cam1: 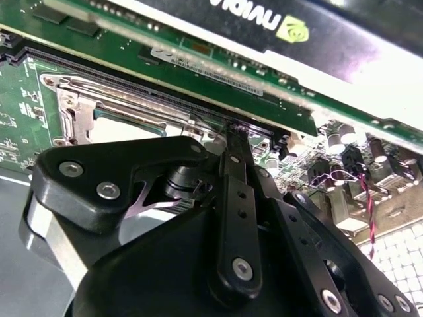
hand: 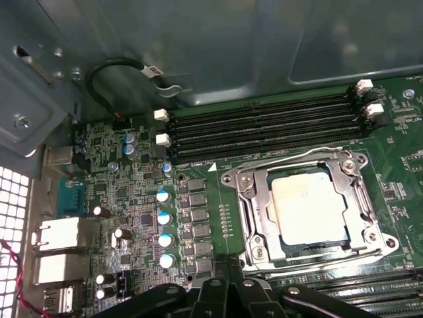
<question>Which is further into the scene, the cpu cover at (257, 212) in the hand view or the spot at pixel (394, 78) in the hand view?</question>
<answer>The spot at pixel (394, 78) in the hand view</answer>
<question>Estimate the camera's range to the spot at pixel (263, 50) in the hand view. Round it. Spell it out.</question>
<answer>Sixteen centimetres</answer>
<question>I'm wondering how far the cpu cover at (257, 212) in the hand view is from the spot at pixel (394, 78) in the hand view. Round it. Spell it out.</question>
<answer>Sixteen centimetres</answer>
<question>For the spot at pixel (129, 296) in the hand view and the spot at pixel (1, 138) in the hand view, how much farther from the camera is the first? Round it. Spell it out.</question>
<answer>Three centimetres</answer>
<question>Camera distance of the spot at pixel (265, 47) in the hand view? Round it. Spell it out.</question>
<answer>Sixteen centimetres</answer>
